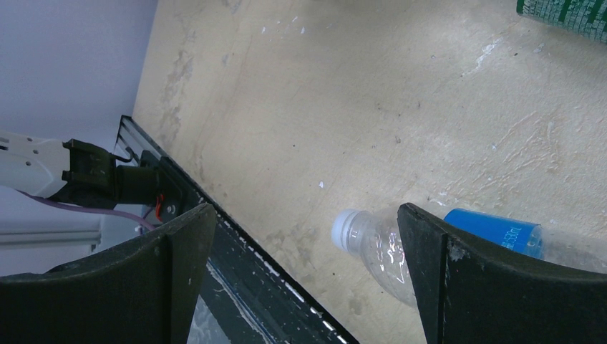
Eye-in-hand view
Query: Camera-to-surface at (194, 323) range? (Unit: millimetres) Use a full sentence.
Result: Relative to the camera, the surface at (194, 323) sits at a depth of 412 millimetres.
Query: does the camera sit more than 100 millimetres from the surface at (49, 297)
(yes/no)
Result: No
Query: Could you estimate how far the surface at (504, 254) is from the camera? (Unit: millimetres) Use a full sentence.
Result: In this image, the depth of the surface at (504, 254) is roughly 84 millimetres.
